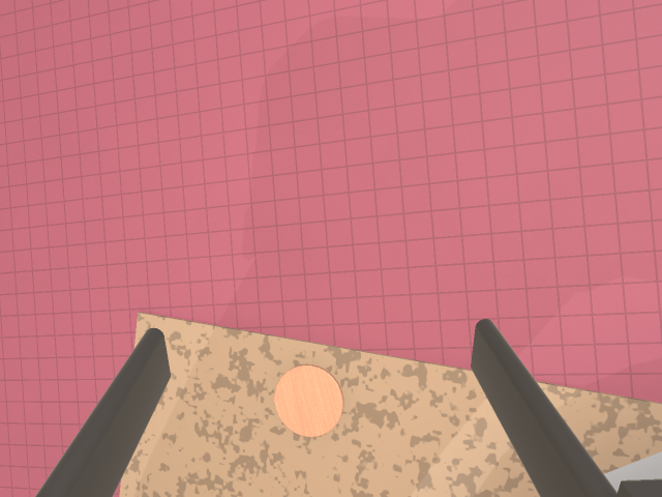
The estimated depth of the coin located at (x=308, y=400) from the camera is 14.1 centimeters.
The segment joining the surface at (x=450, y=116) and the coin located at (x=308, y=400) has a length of 9.8 centimeters.
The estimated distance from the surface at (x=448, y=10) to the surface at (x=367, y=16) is 2.5 centimeters.
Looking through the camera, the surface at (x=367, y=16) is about 14.0 centimeters away.
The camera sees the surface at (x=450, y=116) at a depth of 13.4 centimeters.
